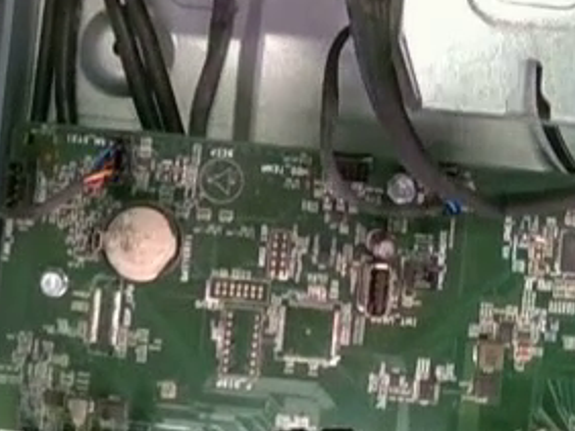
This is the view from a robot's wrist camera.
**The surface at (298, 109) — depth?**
0.240 metres

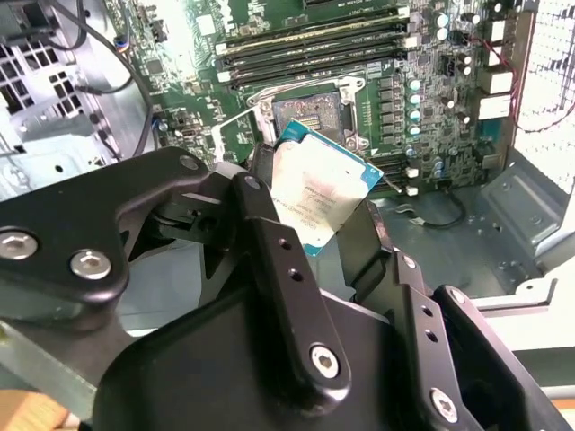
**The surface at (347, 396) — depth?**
0.068 metres

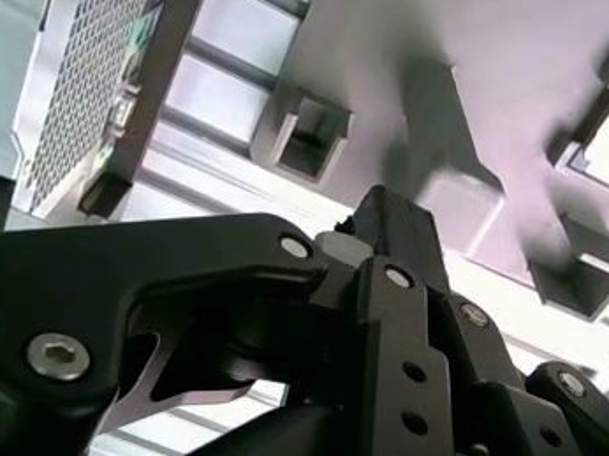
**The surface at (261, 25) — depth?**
0.351 metres

